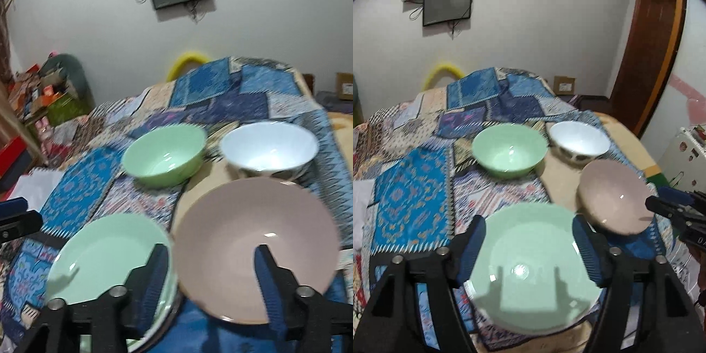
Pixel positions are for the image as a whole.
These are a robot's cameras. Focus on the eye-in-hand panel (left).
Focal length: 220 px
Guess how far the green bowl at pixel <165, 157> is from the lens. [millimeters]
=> 407 mm
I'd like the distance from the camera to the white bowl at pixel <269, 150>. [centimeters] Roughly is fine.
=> 34 cm
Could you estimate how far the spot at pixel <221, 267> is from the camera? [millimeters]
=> 215 mm
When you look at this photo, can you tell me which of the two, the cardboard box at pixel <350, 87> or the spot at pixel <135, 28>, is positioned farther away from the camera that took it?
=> the spot at pixel <135, 28>
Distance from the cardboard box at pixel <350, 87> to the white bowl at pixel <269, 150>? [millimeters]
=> 1285 mm
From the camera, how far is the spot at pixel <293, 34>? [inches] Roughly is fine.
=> 44 in
